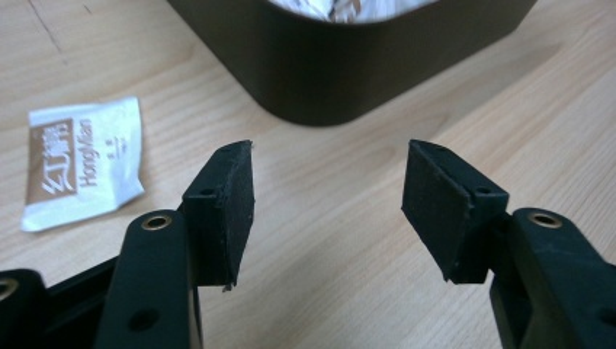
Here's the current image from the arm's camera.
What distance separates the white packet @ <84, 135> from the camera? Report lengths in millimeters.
Looks like 152 mm.
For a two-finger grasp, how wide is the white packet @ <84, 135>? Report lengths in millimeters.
49 mm wide.
